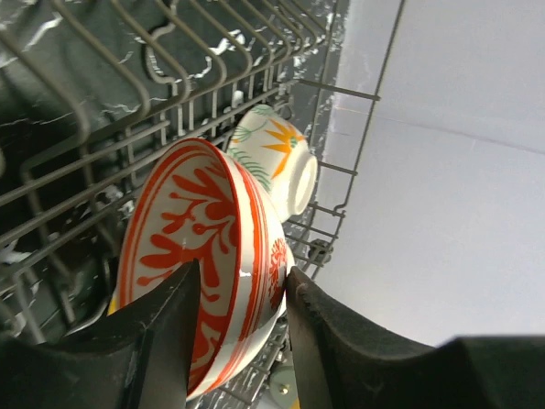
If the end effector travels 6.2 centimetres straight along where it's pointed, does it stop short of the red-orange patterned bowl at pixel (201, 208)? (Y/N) N.
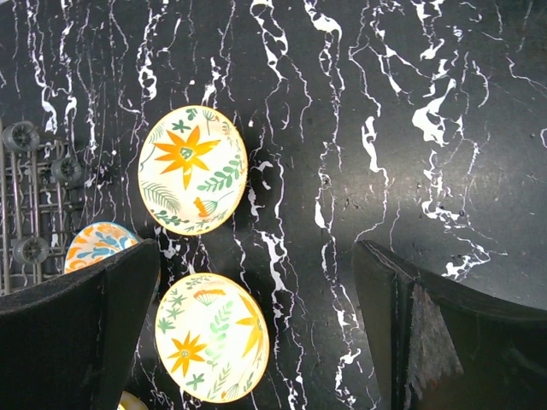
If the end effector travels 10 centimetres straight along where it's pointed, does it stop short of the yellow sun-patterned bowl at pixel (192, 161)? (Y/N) Y.
